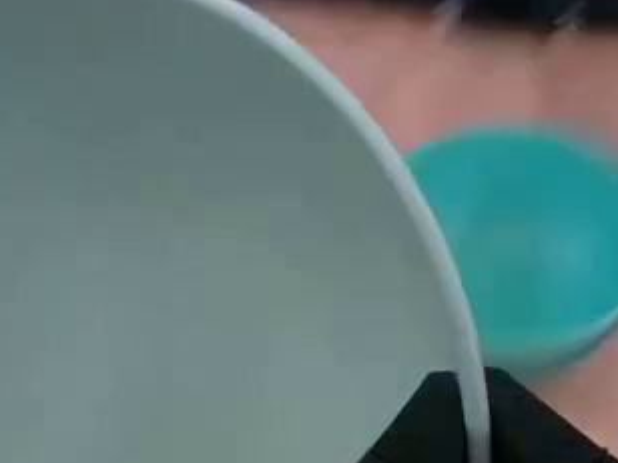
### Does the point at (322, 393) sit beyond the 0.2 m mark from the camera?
no

